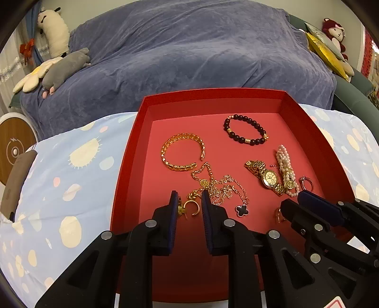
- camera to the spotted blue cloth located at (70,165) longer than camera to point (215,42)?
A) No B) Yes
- A
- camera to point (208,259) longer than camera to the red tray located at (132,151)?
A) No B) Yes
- A
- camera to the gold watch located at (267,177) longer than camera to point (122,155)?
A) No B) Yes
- A
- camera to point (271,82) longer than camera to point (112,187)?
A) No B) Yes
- B
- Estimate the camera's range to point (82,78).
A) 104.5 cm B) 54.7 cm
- B
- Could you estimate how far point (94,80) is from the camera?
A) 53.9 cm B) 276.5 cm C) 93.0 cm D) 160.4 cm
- A
